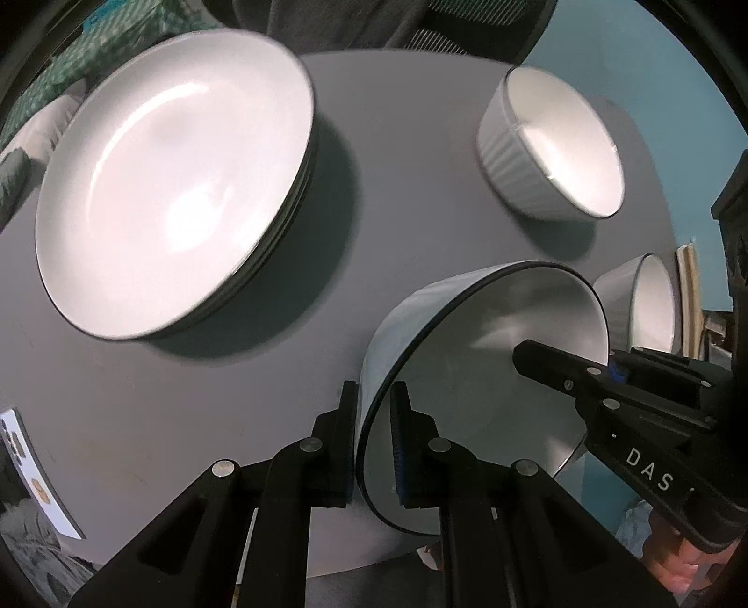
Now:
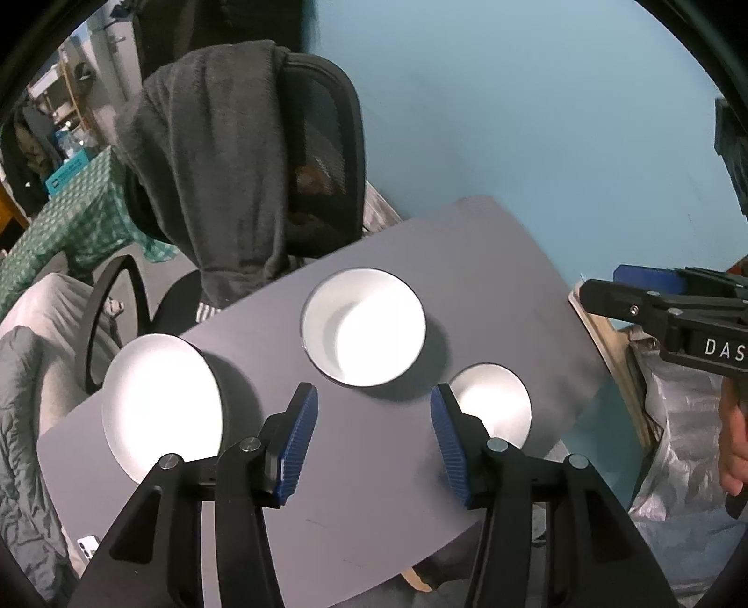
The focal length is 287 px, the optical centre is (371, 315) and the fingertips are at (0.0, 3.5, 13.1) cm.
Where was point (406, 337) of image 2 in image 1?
[600, 187]
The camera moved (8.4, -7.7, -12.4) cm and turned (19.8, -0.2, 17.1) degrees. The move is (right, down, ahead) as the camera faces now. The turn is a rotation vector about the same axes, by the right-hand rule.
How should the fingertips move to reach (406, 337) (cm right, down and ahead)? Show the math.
In image 1: (600, 187)
Lens distortion: too large to triangulate
Depth by eye ≈ 27.4 cm
Right of the camera = (x − centre x) × depth / focal length = (406 − 371) × 27.4 / 287 = 3.3 cm
Down from the camera = (y − centre y) × depth / focal length = (337 − 315) × 27.4 / 287 = 2.1 cm
From the fingertips = (right, down, depth) − fingertips = (3.3, 2.1, 27.4) − (0.0, 3.5, 13.1) = (3.3, -1.4, 14.3) cm
If I closed now, would that point be between the fingertips? no
